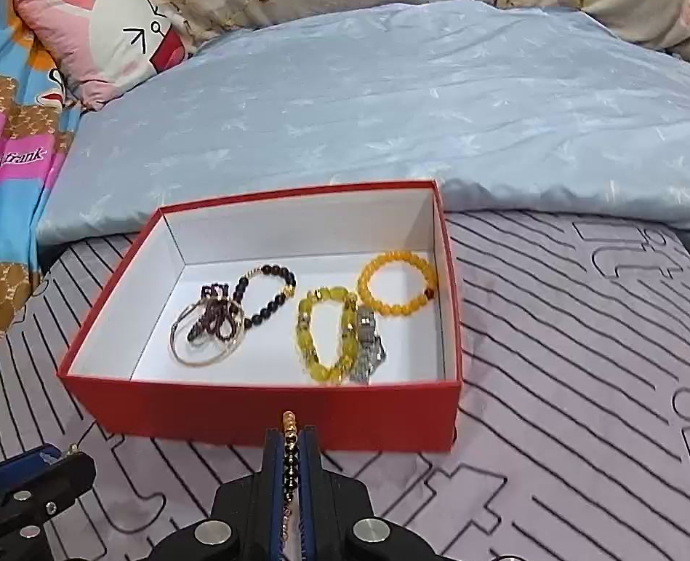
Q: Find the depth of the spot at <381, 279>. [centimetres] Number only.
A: 34.7
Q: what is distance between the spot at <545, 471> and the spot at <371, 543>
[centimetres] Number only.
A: 18.9
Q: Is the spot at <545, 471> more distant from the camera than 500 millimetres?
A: No
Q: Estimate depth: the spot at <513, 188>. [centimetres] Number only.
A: 37.7
